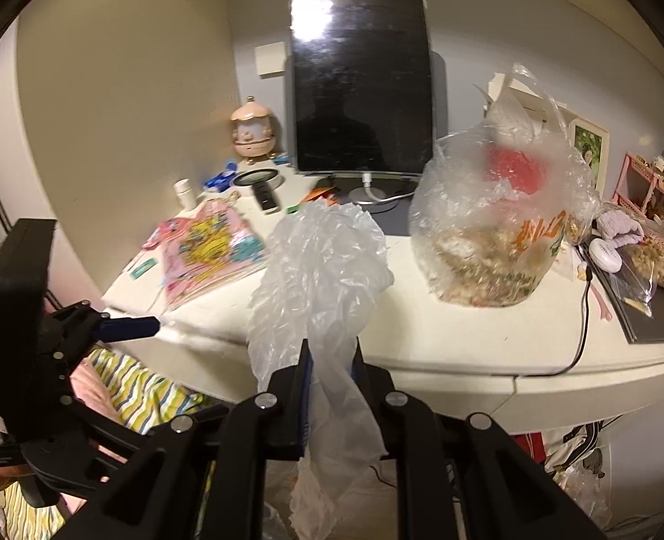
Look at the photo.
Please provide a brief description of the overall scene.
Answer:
The photo shows a cluttered white desk against a wall, with a dark-screened monitor, a full clear plastic bag, a colourful pink package and various small items on it. In the foreground, a black gripper is positioned at a crumpled translucent plastic bag. Yellow, white and grey striped fabric is visible at the lower left, and further items lie beneath the desk at the lower right.
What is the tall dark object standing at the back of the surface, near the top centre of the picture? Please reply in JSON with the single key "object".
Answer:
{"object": "monitor"}
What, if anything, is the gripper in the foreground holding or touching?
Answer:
A crumpled translucent plastic bag
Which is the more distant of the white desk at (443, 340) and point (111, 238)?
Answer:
point (111, 238)
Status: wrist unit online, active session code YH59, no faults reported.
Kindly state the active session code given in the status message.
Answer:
YH59
